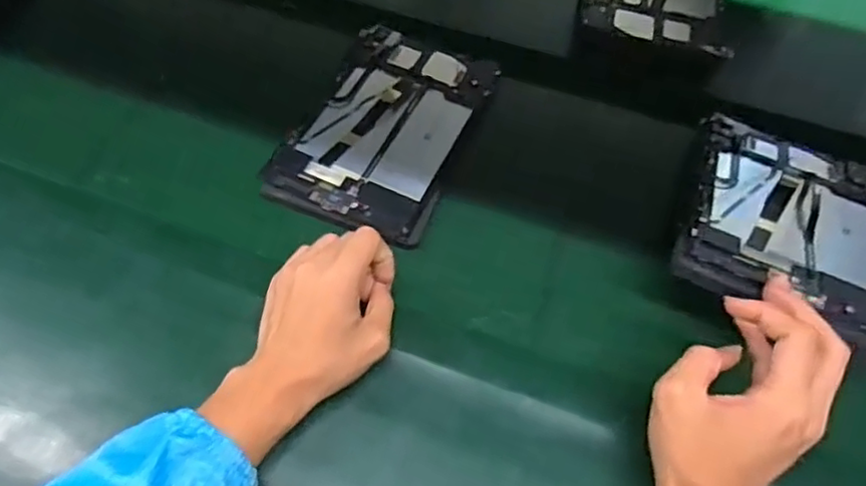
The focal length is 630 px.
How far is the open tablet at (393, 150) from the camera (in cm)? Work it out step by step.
Edges: (419, 43), (330, 222)
Actual size ≈ 19.5 cm
Apparent size = √((419 - 330)² + (222 - 43)²) = 200 px
Depth = focal length × actual size / apparent size = 630 × 19.5 / 200 = 61.4 cm
